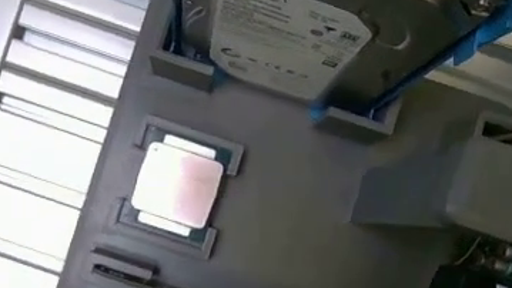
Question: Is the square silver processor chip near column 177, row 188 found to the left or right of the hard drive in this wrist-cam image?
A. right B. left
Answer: B

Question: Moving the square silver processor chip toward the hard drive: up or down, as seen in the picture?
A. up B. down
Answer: A

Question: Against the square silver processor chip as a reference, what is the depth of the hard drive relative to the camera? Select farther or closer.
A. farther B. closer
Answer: B

